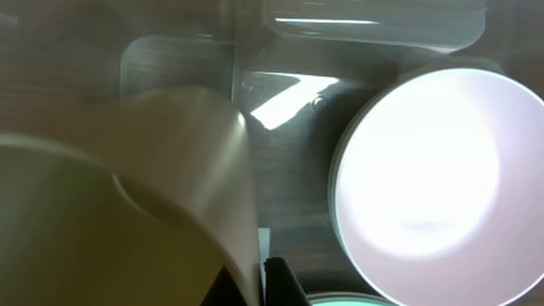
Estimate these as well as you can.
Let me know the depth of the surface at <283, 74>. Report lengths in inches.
10
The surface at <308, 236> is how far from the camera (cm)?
26
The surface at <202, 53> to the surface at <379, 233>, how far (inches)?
6
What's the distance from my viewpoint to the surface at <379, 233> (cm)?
23
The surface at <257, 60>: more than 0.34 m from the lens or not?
no
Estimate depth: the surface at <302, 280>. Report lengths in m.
0.27
